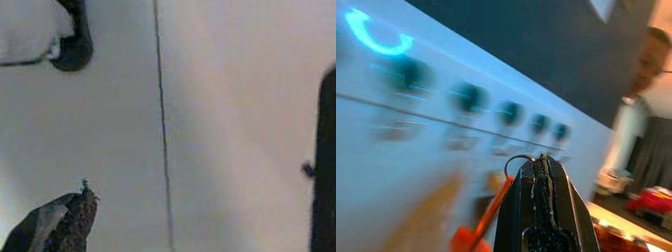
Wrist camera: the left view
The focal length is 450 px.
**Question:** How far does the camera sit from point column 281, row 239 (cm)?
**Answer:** 70.9 cm

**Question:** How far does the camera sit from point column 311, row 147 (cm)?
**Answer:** 65.7 cm

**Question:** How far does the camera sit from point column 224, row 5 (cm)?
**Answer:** 59.5 cm

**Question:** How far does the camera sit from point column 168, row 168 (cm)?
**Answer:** 66.1 cm

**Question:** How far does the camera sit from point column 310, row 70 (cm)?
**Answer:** 62.4 cm

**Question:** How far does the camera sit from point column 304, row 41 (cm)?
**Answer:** 61.2 cm

